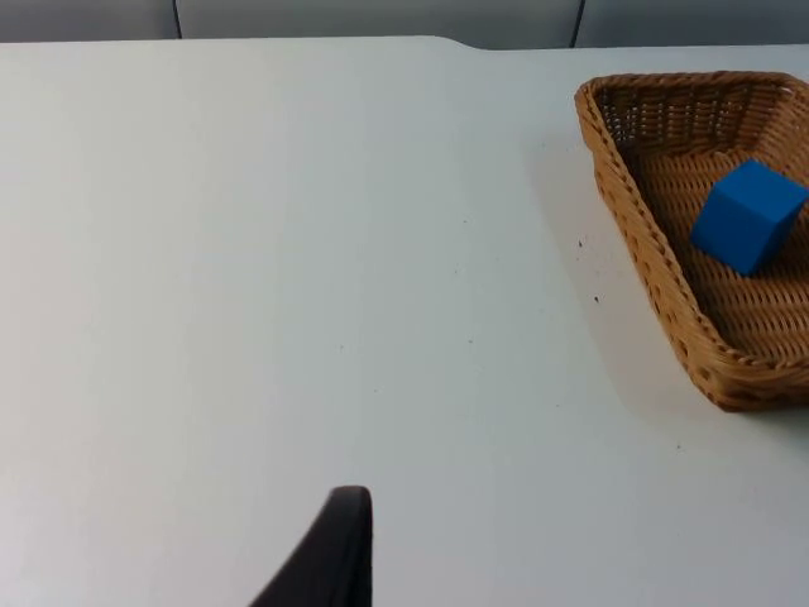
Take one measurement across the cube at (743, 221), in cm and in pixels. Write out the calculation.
Physical span ≈ 6.9 cm
Endpoints: (721, 261), (773, 171)
Span in pixels = √((773 - 721)² + (261 - 171)²) = 104 px
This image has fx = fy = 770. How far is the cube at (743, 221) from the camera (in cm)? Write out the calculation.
Depth = focal length · physical span / span in pixels = 770 · 6.9 / 104 = 51.1 cm
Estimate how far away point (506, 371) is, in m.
0.491
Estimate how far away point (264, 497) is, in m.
0.426
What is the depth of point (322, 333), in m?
0.505
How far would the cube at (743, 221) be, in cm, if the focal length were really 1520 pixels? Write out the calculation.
Depth = focal length · physical span / span in pixels = 1520 · 6.9 / 104 = 100.8 cm
